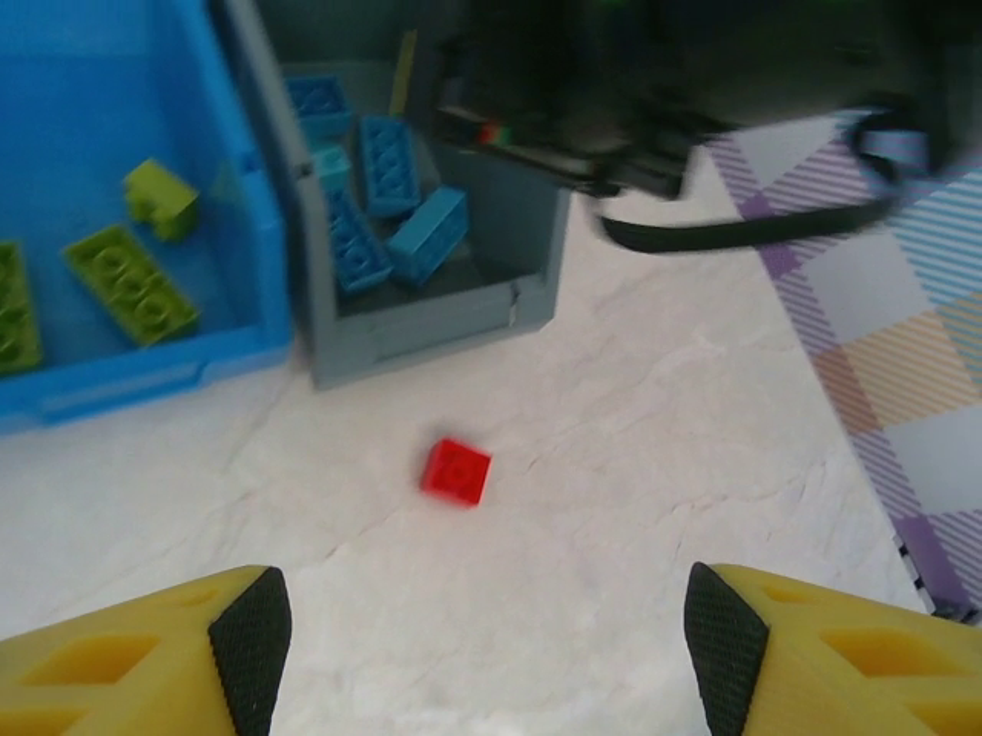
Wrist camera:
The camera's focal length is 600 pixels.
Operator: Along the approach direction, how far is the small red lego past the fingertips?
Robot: 217 mm.
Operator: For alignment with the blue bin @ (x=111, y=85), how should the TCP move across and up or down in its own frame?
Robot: Left by 221 mm / up by 69 mm.
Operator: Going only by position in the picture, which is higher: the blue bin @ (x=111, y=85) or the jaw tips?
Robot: The blue bin @ (x=111, y=85).
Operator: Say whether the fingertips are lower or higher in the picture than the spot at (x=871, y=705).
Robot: Higher.
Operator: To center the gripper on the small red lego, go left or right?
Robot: Left.
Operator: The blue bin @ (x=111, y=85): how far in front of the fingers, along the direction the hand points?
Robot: 326 mm.
